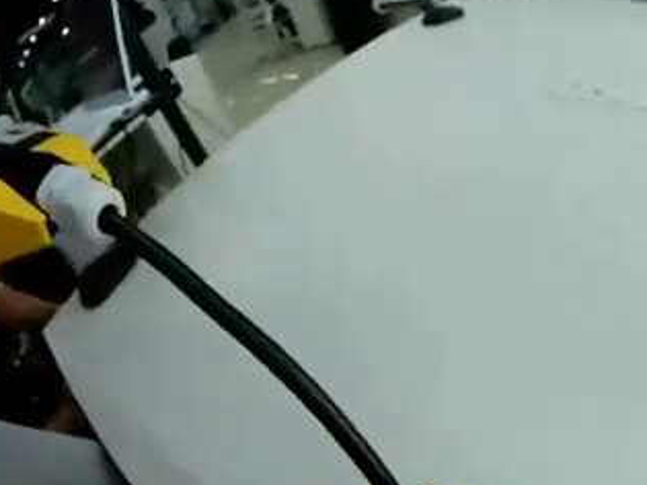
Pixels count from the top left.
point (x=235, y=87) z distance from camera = 395 cm
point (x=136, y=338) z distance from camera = 40 cm
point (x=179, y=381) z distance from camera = 33 cm
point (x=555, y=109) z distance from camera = 43 cm
